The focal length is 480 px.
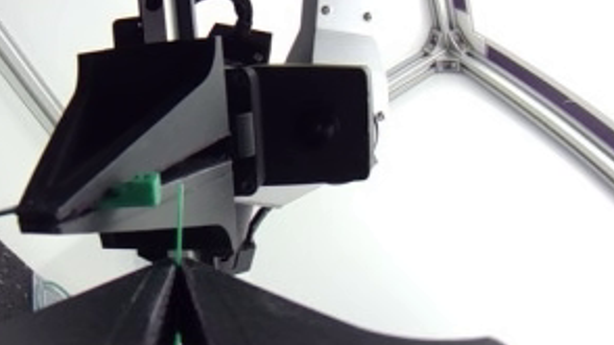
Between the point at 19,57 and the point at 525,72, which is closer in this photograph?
the point at 19,57

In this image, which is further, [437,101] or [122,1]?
[437,101]

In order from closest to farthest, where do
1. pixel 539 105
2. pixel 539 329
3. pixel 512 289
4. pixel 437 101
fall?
pixel 539 329
pixel 512 289
pixel 539 105
pixel 437 101

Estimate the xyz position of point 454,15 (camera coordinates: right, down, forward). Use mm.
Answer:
(324, -317, 936)

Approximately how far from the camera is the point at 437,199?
794 millimetres

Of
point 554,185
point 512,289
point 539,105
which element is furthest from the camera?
point 539,105

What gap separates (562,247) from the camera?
2.155 feet

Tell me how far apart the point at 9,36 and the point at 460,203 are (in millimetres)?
773

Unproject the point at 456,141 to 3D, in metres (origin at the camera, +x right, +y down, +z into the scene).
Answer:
(0.284, -0.054, 0.867)

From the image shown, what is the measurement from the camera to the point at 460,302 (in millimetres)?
658

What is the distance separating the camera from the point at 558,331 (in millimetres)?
576

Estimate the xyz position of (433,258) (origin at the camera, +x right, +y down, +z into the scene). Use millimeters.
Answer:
(202, 132, 722)

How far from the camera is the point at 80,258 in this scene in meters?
0.56

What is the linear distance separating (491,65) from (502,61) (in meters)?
0.03

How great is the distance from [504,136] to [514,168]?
0.08 meters

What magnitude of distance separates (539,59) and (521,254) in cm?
34.7

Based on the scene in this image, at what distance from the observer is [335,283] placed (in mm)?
743

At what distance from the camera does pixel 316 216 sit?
844mm

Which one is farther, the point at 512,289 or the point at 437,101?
the point at 437,101

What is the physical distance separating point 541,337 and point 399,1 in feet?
2.13

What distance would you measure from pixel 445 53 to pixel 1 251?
0.90 meters

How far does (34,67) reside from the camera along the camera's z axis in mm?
653

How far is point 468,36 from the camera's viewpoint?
3.085 ft
